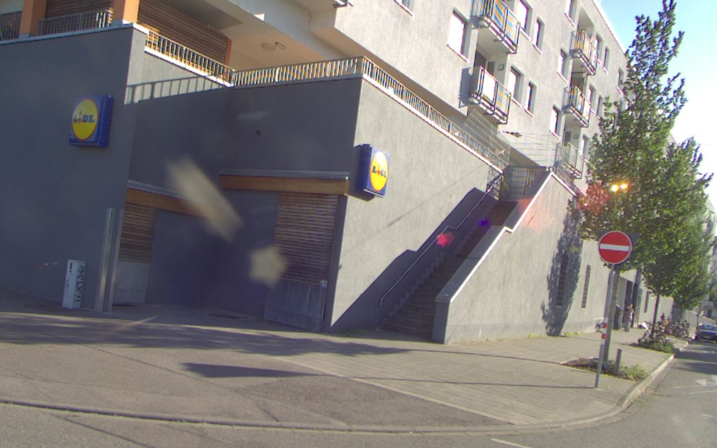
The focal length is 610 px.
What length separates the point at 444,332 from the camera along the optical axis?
1424 cm

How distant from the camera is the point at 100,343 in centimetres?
888

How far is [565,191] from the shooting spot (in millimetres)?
23542

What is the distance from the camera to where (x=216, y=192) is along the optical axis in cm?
1555

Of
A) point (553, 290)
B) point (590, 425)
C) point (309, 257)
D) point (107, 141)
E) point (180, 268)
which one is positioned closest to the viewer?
point (590, 425)

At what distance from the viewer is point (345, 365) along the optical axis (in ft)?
32.3

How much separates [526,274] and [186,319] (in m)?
11.6

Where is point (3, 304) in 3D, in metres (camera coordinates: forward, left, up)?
(11.28, 6.77, -1.48)

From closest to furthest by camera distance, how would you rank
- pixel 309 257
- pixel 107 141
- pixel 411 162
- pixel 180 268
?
pixel 107 141 → pixel 309 257 → pixel 180 268 → pixel 411 162

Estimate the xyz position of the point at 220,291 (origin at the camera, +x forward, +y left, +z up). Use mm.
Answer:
(15295, 3511, -1655)

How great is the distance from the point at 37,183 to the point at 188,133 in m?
3.51

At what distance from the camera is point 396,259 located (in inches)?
612

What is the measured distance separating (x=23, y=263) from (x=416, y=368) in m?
9.08

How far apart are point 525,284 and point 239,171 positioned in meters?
9.97

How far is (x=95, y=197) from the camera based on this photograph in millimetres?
12293

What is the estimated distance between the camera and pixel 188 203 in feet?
48.1

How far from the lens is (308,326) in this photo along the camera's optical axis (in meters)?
13.4

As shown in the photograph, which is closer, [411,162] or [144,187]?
[144,187]

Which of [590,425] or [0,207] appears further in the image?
[0,207]

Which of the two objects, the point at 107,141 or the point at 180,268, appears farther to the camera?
the point at 180,268

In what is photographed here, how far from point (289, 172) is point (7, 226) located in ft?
21.6

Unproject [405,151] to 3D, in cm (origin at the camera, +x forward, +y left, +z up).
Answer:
(1549, -118, 172)

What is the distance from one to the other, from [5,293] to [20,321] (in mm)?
4000
